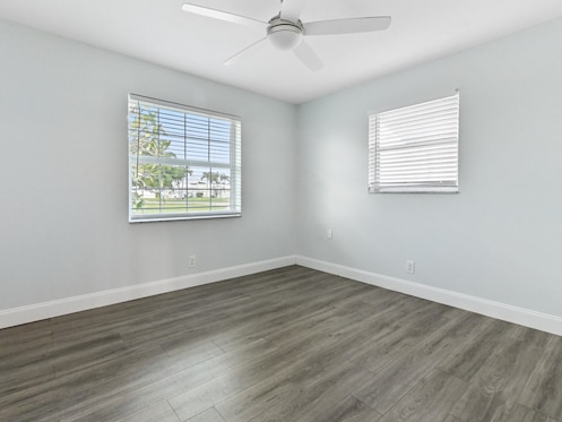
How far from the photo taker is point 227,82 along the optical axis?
3.56 m

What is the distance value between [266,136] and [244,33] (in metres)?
1.72

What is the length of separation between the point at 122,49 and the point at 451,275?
3.92 metres

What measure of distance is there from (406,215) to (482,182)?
78cm

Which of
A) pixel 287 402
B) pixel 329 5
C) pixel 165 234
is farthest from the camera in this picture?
pixel 165 234

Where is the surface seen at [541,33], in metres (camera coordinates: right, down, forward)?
(2.10, -1.44, 2.41)

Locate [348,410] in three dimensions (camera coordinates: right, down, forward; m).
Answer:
(0.34, 1.01, 1.49)

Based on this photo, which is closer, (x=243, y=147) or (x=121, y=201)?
(x=121, y=201)

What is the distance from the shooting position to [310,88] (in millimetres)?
3822

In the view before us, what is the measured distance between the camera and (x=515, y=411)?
1.51 m

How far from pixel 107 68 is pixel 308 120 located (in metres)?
2.63

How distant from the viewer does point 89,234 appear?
2697 mm

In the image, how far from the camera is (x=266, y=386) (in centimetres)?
165

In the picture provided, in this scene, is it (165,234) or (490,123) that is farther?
(165,234)

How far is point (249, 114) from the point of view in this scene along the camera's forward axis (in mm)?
3913

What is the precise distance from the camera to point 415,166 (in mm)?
3193

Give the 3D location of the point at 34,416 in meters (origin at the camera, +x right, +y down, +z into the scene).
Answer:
(-1.21, 1.00, 1.38)

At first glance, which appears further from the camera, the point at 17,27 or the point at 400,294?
the point at 400,294

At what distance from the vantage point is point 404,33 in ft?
8.21

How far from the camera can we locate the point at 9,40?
226 centimetres

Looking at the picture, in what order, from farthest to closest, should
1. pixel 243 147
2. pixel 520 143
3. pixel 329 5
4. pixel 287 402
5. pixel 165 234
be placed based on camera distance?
pixel 243 147
pixel 165 234
pixel 520 143
pixel 329 5
pixel 287 402

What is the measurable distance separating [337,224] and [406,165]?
3.87ft

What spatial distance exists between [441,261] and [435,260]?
54 mm
